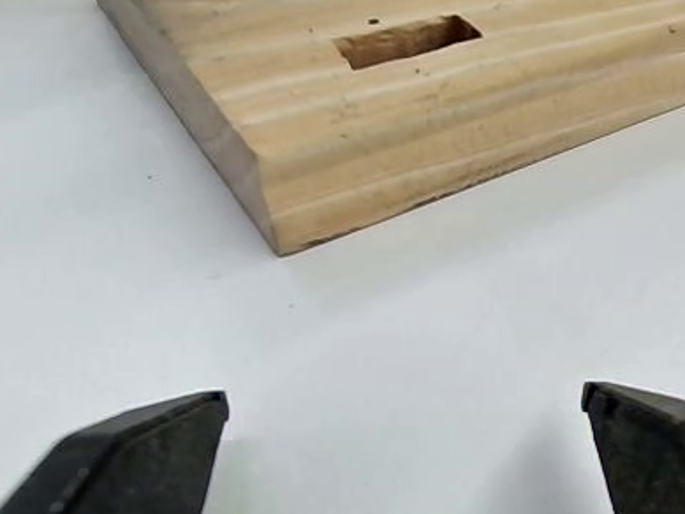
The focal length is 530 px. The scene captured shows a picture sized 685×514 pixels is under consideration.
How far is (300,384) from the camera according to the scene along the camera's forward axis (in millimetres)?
118

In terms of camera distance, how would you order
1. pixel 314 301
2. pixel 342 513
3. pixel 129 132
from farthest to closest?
pixel 129 132, pixel 314 301, pixel 342 513

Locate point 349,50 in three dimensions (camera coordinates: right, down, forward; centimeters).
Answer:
(0.3, -5.6, 15.8)

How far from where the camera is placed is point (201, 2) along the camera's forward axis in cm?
17.2

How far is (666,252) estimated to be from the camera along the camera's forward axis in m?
0.142

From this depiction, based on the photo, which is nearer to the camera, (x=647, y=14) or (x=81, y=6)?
(x=647, y=14)

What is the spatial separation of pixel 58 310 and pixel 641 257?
0.149 m

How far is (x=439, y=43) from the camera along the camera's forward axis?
0.169 metres

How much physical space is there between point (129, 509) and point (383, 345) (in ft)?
0.218

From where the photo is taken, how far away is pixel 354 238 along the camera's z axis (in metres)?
0.150

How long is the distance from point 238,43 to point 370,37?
0.116ft

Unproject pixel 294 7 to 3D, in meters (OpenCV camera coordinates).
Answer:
(-0.012, -0.070, 0.169)

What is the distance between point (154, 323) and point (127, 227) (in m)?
0.035

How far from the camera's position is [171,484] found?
8.0 cm

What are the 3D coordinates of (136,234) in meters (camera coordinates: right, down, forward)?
(-0.053, -0.005, 0.153)

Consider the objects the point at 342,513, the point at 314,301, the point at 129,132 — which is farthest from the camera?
the point at 129,132

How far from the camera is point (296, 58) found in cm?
15.0

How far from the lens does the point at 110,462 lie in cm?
6.8

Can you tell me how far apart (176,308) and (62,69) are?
0.402ft

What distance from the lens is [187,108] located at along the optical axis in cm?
17.1

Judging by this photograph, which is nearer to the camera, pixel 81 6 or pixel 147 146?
pixel 147 146

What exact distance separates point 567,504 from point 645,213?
98 mm

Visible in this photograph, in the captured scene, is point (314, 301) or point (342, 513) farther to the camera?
point (314, 301)
